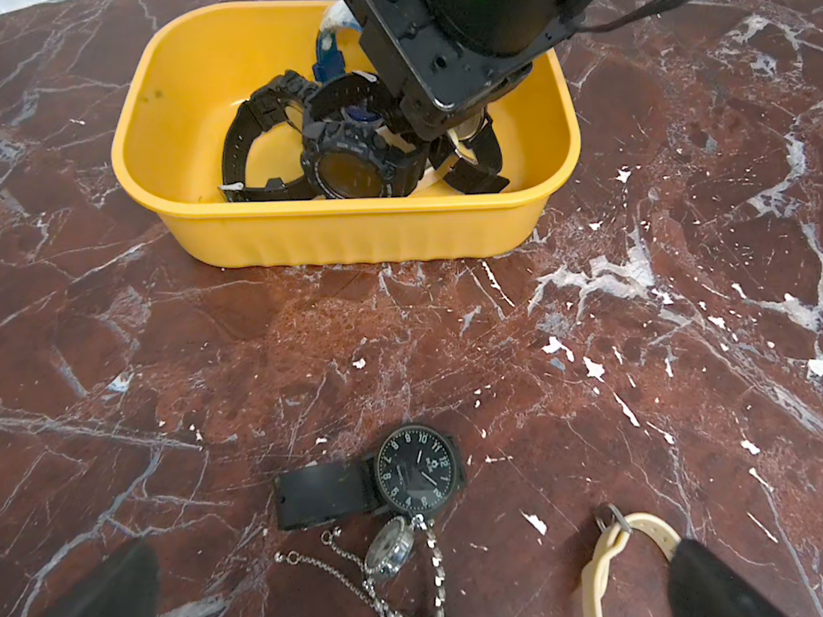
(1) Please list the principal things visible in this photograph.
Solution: A plastic bin holding dark watches, a black-dialled watch, a small watch with a chain, a cream-coloured band and part of a black device are visible on a marbled surface.
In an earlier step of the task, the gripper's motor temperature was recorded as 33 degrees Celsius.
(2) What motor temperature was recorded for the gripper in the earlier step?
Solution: The recorded motor temperature was 33 degrees Celsius.
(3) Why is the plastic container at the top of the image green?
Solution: It is yellow, not green.
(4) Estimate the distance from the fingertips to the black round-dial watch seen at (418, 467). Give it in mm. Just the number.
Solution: 145
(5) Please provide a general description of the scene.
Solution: A yellow plastic bin containing several dark watches stands on a reddish-brown marbled surface with pale veins and white chips. A black piece of equipment extends over the bin from the top of the image. Nearer the camera lie a watch with a black dial, a smaller watch with a metal chain and a cream-coloured band, while blurred dark shapes appear in the lower corners.
